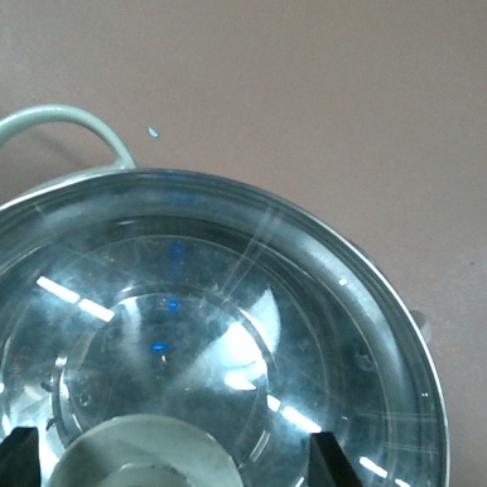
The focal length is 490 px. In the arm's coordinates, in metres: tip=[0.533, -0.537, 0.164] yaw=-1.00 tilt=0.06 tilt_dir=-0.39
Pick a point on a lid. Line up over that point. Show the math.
Lid: at (183, 295)
Spot straight below the gripper: (175, 460)
Error right in the image ≈ 0.005 m
Error up in the image ≈ 0.043 m
Image right, in the arm's axes = (cos(yaw), sin(yaw)) = (cos(-1.00), sin(-1.00)) = (0.540, -0.841)
Image up, in the arm's axes = (-sin(yaw), cos(yaw)) = (0.841, 0.540)
Move = error right * image right + error up * image up = 0.005 * (0.540, -0.841) + 0.043 * (0.841, 0.540) = (0.039, 0.019) m
New position = tip + move = (0.533, -0.537) + (0.039, 0.019) = (0.572, -0.518) m
Length of the move = sqrt(0.039^2 + 0.019^2) = 0.043 m
Lined up to begin with (within 0.02 m)? 0.043 >= 0.02, so no
